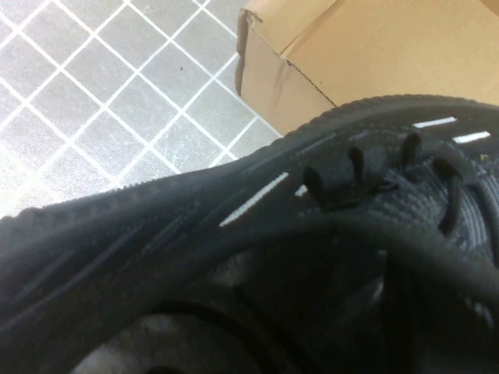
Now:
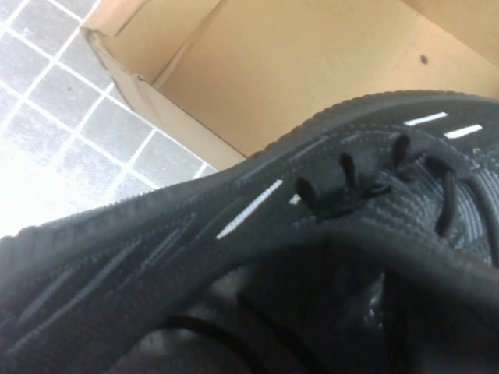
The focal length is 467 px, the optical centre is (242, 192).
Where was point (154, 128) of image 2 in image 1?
[256, 116]
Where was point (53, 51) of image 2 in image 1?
[170, 31]
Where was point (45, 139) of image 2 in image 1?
[153, 113]
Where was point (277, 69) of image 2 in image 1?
[381, 75]
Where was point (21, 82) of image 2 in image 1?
[137, 56]
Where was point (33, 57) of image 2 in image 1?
[151, 34]
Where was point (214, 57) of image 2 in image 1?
[322, 55]
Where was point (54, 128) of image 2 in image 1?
[163, 104]
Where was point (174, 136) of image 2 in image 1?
[277, 126]
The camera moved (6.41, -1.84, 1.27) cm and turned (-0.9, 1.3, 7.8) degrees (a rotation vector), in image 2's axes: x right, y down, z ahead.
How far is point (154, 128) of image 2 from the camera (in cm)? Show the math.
In image 1: (256, 116)
Lens distortion: small
Without the rotation = (256, 116) rotated by (0.9, -1.3, -7.8) degrees = (234, 108)
Shift in x = 234 - 154 = 80 px
Pixels from centre = 234 - 242 = -8 px
Depth = (focal length * move right - pixels from centre * move ahead) / shift = (467 * 6.41 - (-8) * 1.27) / 80 = (2993.47 - (-10.16)) / 80 = 3003.63 / 80 = 37.5 cm
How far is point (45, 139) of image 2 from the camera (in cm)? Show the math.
In image 1: (153, 113)
Lens distortion: small
Without the rotation = (153, 113) rotated by (0.9, -1.3, -7.8) degrees = (131, 119)
Shift in x = 131 - 45 = 86 px
Pixels from centre = 131 - 242 = -111 px
Depth = (focal length * move right - pixels from centre * move ahead) / shift = (467 * 6.41 - (-111) * 1.27) / 86 = (2993.47 - (-140.97)) / 86 = 3134.44 / 86 = 36.4 cm
